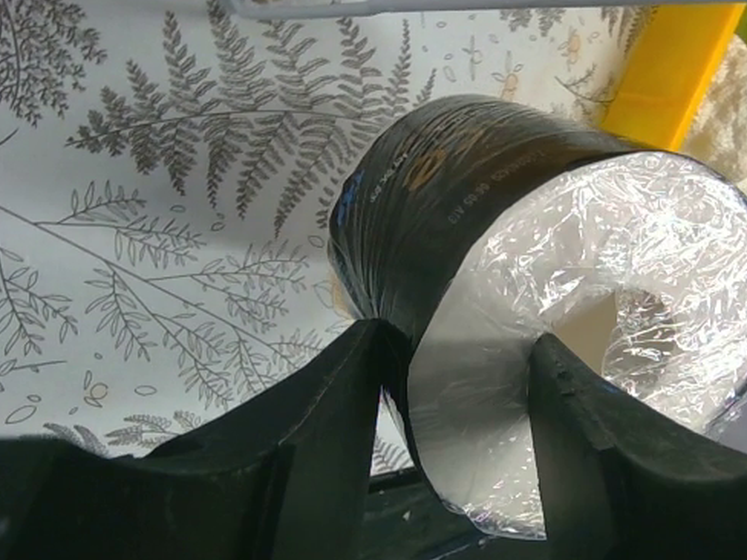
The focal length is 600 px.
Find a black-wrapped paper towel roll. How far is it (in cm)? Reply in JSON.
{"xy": [495, 224], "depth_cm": 11.6}
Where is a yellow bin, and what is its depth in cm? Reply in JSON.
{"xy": [681, 45], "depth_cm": 37.8}
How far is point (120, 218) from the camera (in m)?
0.205
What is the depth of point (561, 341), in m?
0.126
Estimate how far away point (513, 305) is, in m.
0.124
